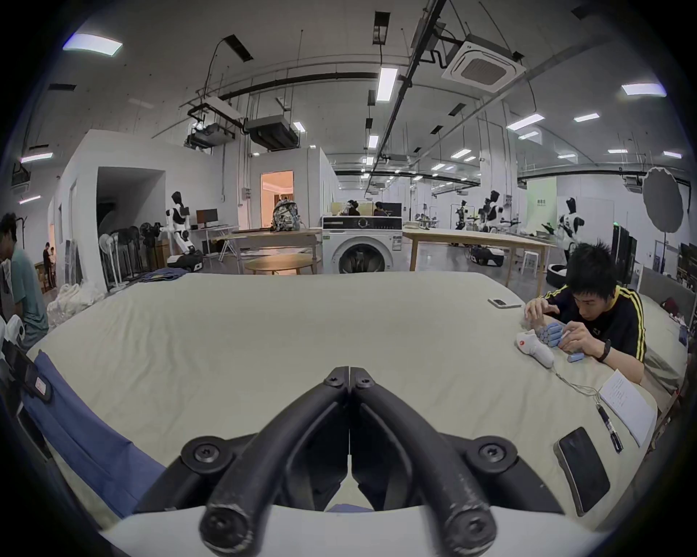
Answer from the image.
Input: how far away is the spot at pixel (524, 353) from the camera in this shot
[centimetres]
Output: 35.7 centimetres or so.
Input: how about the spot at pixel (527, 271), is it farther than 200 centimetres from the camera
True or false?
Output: True
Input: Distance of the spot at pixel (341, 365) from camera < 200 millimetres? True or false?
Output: False
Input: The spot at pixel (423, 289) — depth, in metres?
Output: Approximately 0.797 metres.
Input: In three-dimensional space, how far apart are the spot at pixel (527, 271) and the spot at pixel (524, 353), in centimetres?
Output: Approximately 431.4 centimetres.
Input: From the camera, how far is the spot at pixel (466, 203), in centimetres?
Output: I'd say 564.4 centimetres.
